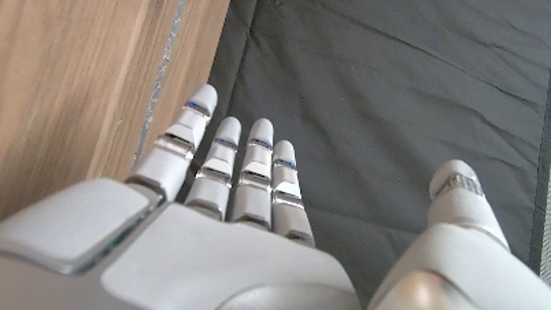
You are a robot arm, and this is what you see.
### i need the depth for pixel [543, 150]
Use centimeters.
71.9 cm

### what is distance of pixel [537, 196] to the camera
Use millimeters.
703 mm

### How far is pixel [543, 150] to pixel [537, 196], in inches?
4.3 in

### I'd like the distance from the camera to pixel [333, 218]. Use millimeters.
612 mm

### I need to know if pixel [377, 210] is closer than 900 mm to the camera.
yes

